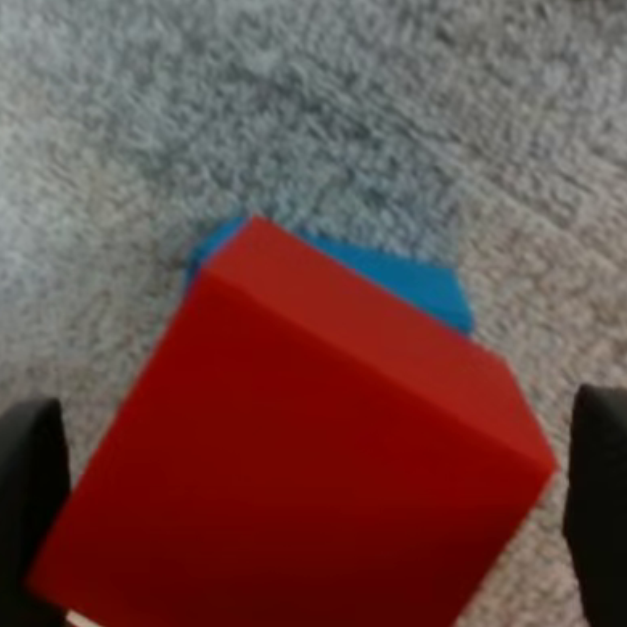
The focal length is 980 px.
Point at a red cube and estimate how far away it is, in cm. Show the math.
Position in the image: (314, 460)
Opposite edges: (131, 394), (471, 594)
Size in pixels = √((471 - 131)² + (594 - 394)²) = 394 px
True size ≈ 4.0 cm
Depth = focal length · true size / size in pixels = 980 · 4.0 / 394 = 9.9 cm
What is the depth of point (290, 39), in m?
0.16
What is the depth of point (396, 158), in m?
0.16
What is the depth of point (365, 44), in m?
0.16
